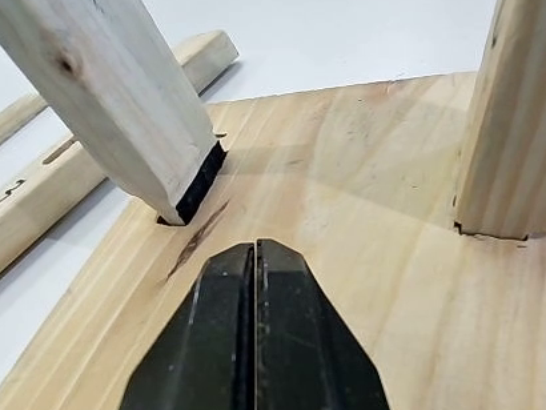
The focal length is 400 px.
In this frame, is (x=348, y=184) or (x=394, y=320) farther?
(x=348, y=184)

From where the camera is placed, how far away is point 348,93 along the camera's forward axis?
194 millimetres

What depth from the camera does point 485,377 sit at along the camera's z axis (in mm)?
98

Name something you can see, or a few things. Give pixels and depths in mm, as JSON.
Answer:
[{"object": "leg feet", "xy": [69, 27], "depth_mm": 125}]

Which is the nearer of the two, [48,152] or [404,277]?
[404,277]

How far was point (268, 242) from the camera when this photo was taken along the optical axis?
0.09 metres

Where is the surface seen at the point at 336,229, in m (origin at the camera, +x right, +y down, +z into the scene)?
(0.021, 0.008, 0.136)

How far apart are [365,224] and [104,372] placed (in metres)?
0.10

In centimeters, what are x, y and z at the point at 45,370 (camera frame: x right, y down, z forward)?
(-8.2, 6.0, 13.8)

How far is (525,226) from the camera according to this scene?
0.386ft

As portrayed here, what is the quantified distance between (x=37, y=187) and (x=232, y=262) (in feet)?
0.55

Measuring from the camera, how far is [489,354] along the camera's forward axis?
0.10 m

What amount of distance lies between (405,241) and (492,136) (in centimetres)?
3.8

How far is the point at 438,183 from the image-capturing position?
13.9 cm

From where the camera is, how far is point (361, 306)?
0.12 meters

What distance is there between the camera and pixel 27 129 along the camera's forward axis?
13.18 inches

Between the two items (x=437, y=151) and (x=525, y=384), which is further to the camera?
(x=437, y=151)
